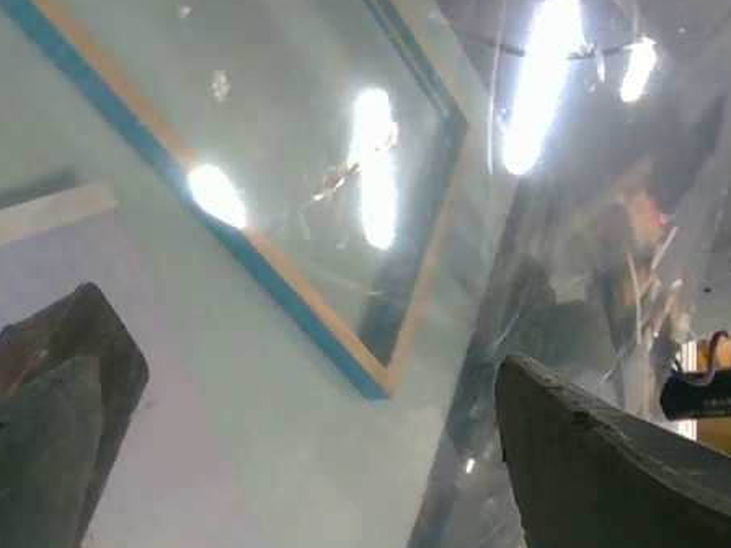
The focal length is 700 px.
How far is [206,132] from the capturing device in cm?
44.0

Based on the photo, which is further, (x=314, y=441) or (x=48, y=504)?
(x=314, y=441)

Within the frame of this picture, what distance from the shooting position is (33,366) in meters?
0.313

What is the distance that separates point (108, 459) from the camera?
333 millimetres

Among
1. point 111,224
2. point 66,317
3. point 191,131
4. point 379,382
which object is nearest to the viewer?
point 66,317

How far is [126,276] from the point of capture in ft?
1.192

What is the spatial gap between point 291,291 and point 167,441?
0.474 ft

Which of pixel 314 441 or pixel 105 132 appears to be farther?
pixel 314 441

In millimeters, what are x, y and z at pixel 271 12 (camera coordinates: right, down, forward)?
(-71, -196, 522)

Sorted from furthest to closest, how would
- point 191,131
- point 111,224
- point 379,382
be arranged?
point 379,382 → point 191,131 → point 111,224

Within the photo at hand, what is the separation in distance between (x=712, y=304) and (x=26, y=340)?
0.540 m

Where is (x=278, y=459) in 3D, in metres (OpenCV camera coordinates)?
(-0.055, 0.115, 0.432)

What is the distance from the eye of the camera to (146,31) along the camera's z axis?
41.7 centimetres

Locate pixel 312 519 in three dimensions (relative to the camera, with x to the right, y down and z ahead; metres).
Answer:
(-0.035, 0.156, 0.443)

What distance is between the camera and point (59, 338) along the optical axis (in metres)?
0.326

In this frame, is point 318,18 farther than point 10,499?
Yes

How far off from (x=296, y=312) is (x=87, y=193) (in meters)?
0.168

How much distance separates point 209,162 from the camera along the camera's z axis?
437mm

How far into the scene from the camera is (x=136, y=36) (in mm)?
410

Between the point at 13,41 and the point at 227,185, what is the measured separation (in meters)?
0.151

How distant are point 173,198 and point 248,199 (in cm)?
6.3

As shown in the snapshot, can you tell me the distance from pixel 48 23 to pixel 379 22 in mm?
350

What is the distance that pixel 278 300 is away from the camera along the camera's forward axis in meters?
0.462
